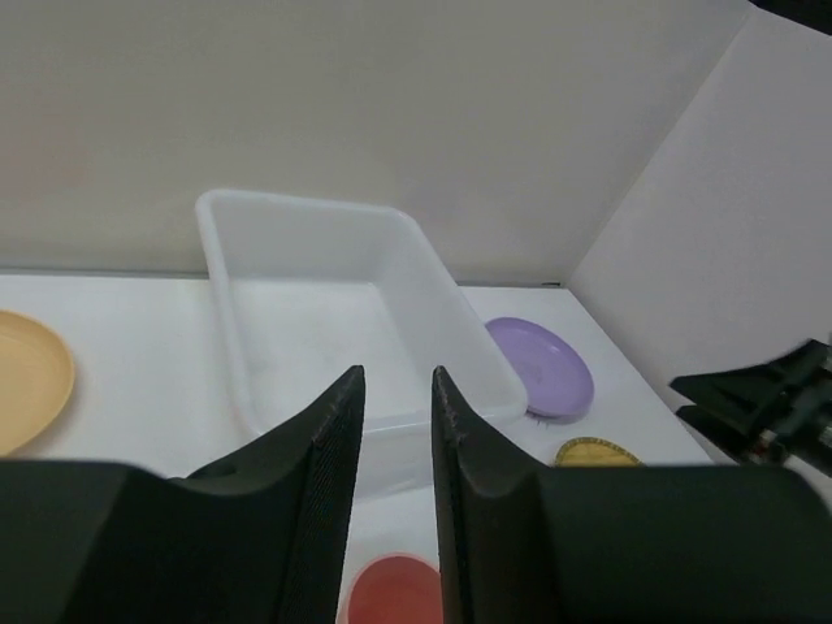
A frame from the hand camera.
1. fingertips—the red cup distance (inches)?
12.2 inches
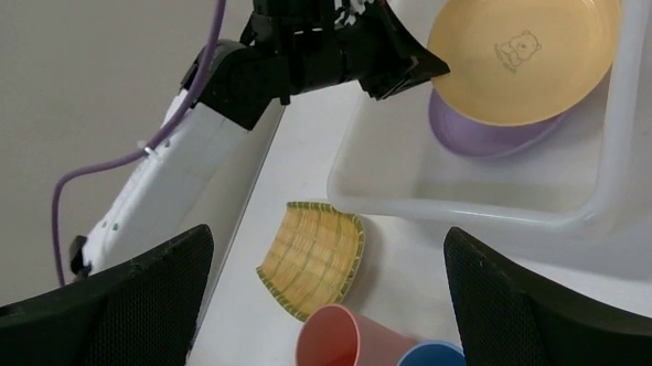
2. fingertips—the lilac plate at (x=468, y=138) distance (inches)?
17.7 inches
